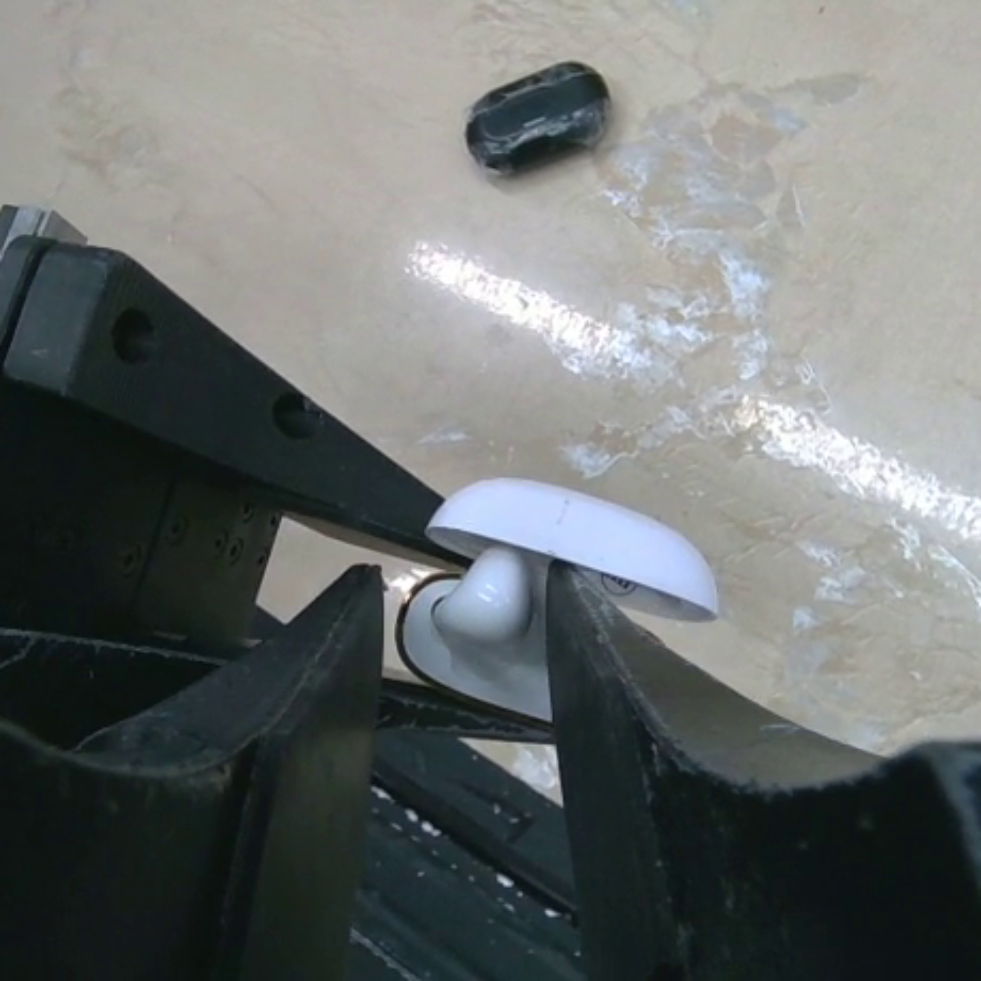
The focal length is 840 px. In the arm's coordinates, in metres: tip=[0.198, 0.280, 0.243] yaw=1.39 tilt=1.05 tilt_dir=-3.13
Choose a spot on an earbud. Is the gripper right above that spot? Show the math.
Earbud: pixel (485, 593)
Where the gripper would land: (461, 582)
Error right in the image ≈ 0.008 m
Error up in the image ≈ -0.003 m
Image right, in the arm's axes = (cos(yaw), sin(yaw)) = (cos(1.39), sin(1.39)) = (0.180, 0.984)
Image up, in the arm's axes = (-sin(yaw), cos(yaw)) = (-0.984, 0.180)
Move = error right · image right + error up · image up = 0.008 · (0.180, 0.984) + (-0.003) · (-0.984, 0.180) = (0.004, 0.007) m
New position = tip + move = (0.198, 0.280) + (0.004, 0.007) = (0.202, 0.287) m
Length of the move = √(0.004² + 0.007²) = 0.008 m
Lined up (within 0.02 m)? 0.008 < 0.02, so yes
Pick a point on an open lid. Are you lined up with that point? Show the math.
Open lid: pixel (593, 544)
Where the gripper would land: (461, 582)
Error right in the image ≈ 0.025 m
Error up in the image ≈ 0.006 m
Image right, in the arm's axes = (cos(yaw), sin(yaw)) = (cos(1.39), sin(1.39)) = (0.180, 0.984)
Image up, in the arm's axes = (-sin(yaw), cos(yaw)) = (-0.984, 0.180)
Move = error right · image right + error up · image up = 0.025 · (0.180, 0.984) + 0.006 · (-0.984, 0.180) = (-0.001, 0.026) m
New position = tip + move = (0.198, 0.280) + (-0.001, 0.026) = (0.197, 0.306) m
Length of the move = √((-0.001)² + 0.026²) = 0.026 m
Lined up (within 0.02 m)? 0.026 ≥ 0.02, so no
